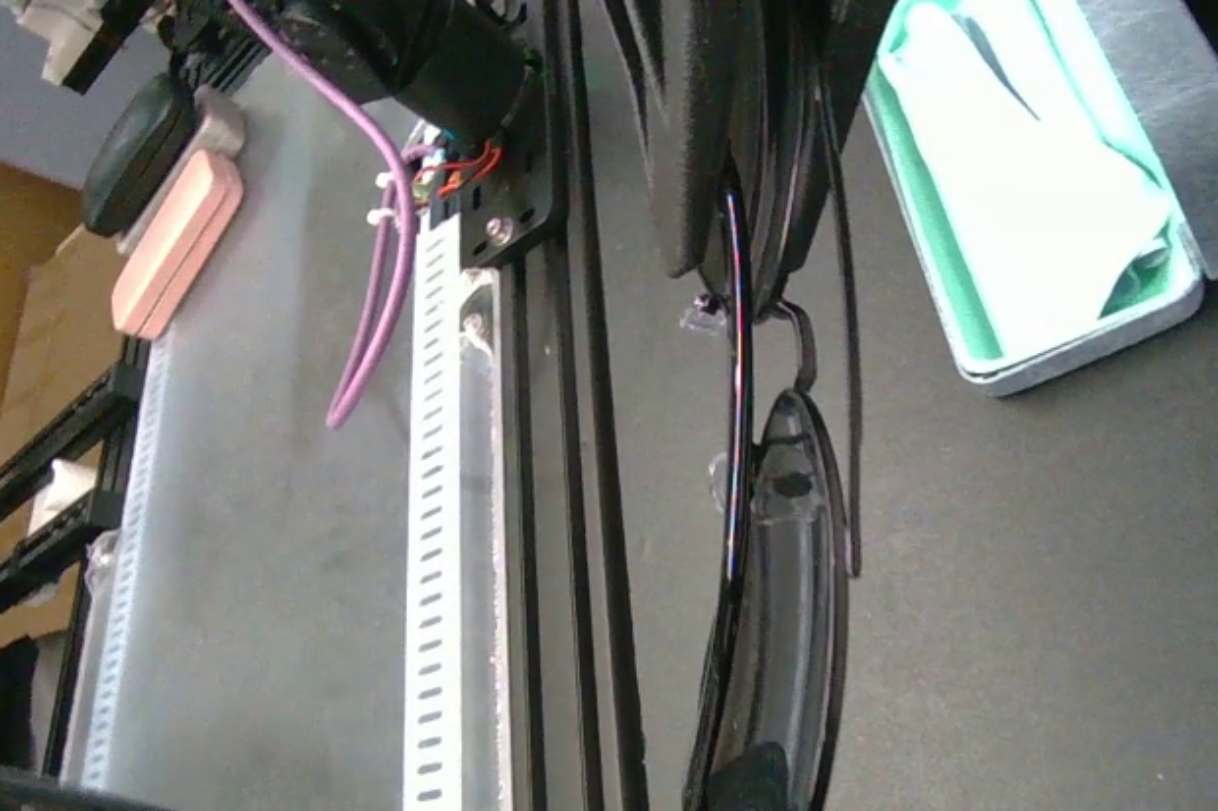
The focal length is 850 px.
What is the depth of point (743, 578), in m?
0.112
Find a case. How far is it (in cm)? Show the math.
Location: (205, 195)
Edges: (128, 332), (225, 157)
Size in pixels = √((225 − 128)² + (332 − 157)²) = 200 px
Real size ≈ 16.9 cm
Depth = focal length × real size ÷ size in pixels = 850 × 16.9 ÷ 200 = 71.8 cm
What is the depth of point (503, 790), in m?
0.341
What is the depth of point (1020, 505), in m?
0.247
